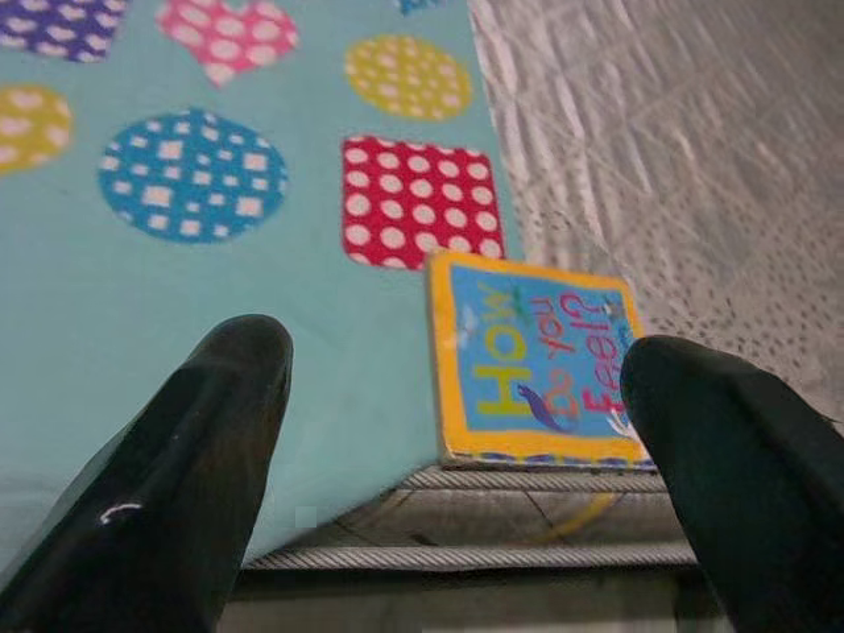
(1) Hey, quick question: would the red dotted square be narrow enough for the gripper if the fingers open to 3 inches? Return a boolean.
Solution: false
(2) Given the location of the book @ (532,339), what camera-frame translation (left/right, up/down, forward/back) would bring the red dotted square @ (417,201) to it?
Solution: 3.4 inches right, 4.6 inches down, 2.0 inches back
